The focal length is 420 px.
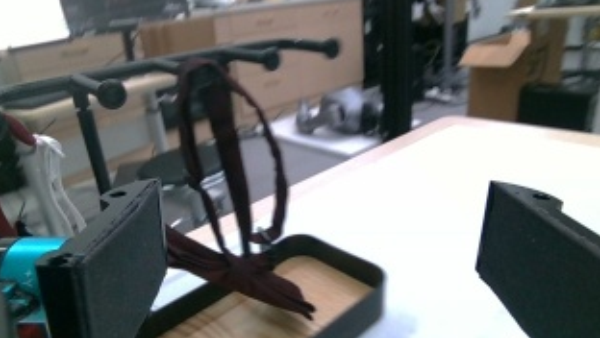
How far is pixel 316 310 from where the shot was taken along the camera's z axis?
0.296 m

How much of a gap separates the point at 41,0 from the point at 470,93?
1.987m

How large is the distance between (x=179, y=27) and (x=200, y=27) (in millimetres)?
126

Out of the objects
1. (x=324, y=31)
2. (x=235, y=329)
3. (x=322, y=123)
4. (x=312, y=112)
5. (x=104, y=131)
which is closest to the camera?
(x=235, y=329)

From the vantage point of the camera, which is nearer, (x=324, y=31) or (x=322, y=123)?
(x=322, y=123)

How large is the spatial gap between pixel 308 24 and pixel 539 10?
1734 mm

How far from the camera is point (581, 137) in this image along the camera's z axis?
2.064 ft

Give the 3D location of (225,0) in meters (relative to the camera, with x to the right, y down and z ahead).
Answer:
(-0.518, -1.169, 2.922)

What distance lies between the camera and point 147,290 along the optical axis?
0.085 metres

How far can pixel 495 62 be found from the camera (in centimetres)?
208.0

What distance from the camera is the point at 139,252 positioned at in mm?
82

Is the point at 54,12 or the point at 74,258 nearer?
the point at 74,258

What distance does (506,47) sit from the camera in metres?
2.103

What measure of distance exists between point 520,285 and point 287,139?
2.607 m

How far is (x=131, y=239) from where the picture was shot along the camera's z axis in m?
0.078

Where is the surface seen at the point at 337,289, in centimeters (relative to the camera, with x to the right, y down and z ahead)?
(2.8, 9.2, 31.6)

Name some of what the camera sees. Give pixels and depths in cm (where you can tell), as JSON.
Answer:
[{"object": "dark red bow tie", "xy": [245, 275]}, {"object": "rack peg", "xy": [204, 72], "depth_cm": 20.3}]

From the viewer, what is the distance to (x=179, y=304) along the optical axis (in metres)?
0.290
